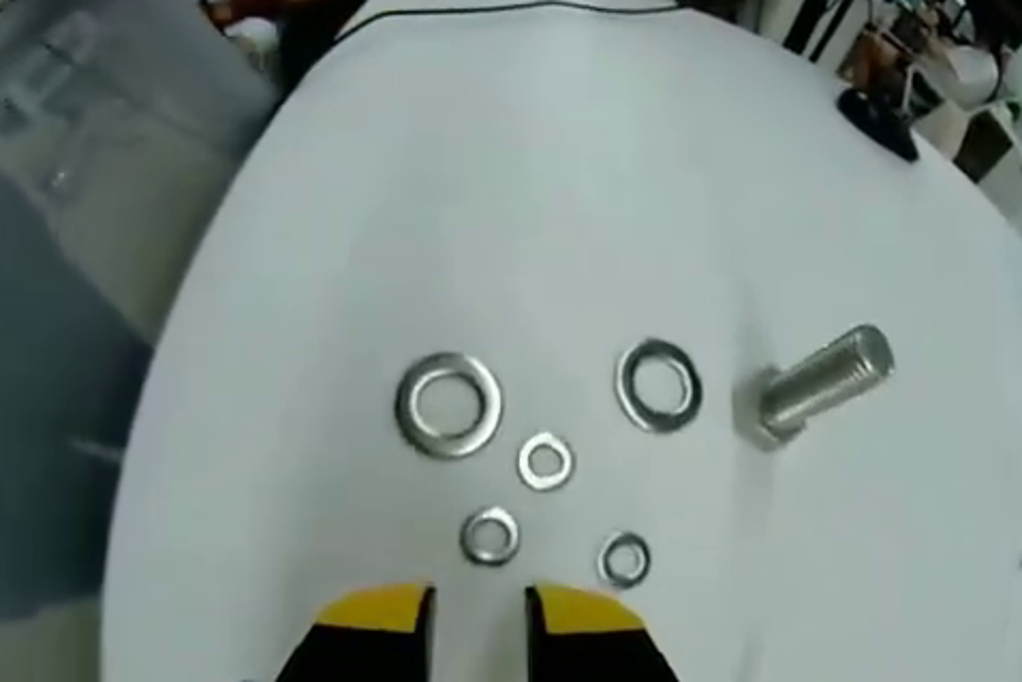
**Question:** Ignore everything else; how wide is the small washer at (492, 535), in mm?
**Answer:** The small washer at (492, 535) is approximately 18 mm in width.

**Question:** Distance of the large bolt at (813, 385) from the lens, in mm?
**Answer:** The estimated depth of the large bolt at (813, 385) from the camera is 112 mm.

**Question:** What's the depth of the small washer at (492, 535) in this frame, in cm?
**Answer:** Measured from the camera, the small washer at (492, 535) is 13.9 cm away.

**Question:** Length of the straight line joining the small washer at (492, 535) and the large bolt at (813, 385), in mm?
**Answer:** The distance of the small washer at (492, 535) from the large bolt at (813, 385) is about 115 mm.

